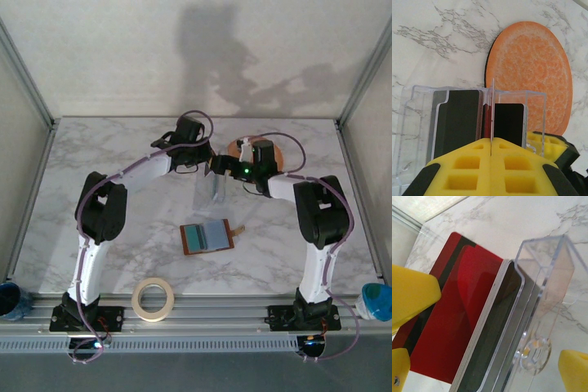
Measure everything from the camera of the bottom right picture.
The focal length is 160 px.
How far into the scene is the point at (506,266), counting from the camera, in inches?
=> The camera is 3.2 in from the point at (506,266).
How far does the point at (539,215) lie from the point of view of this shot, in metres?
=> The depth is 0.218 m.
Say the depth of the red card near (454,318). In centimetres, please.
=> It's roughly 9.7 cm from the lens.
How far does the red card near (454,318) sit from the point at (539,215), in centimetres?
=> It's about 19.1 cm.
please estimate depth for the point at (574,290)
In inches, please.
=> Close to 6.0 in.
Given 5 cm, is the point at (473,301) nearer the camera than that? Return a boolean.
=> False
